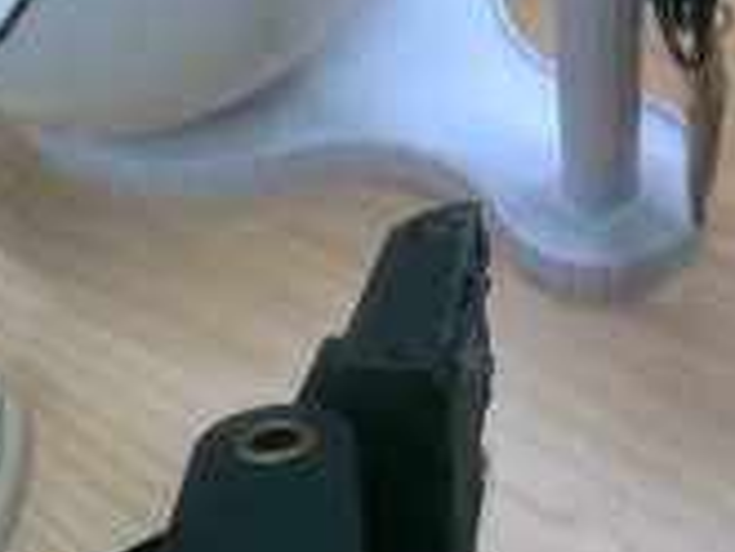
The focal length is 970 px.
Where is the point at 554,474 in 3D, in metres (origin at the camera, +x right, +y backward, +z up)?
(0.043, -0.220, -0.045)

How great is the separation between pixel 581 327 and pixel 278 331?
77mm

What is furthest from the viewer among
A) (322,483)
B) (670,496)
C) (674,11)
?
(670,496)

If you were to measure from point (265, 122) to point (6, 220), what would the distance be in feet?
0.261

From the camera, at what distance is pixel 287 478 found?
0.068 metres

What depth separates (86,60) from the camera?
8.87 inches

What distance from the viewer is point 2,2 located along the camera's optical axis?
0.975 feet

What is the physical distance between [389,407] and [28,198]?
0.816 ft

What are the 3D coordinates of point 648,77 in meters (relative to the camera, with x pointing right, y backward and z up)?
(0.083, -0.276, 0.059)

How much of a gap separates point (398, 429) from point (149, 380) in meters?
0.192

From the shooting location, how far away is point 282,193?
281mm

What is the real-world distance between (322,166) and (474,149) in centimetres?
4.5

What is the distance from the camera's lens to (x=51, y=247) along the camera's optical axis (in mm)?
289

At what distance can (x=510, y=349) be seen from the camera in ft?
0.784

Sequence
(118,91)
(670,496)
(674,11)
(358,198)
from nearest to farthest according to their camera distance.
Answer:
(674,11) < (670,496) < (118,91) < (358,198)

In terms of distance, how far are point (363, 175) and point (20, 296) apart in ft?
0.316

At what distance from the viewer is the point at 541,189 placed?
24.7 centimetres

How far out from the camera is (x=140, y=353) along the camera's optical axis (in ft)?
0.863

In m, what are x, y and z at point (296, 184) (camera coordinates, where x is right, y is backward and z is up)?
(-0.019, -0.281, 0.026)

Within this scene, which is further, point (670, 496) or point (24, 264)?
point (24, 264)

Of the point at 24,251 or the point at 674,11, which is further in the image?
the point at 24,251

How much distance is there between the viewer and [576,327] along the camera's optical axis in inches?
9.38

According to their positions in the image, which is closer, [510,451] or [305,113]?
[510,451]
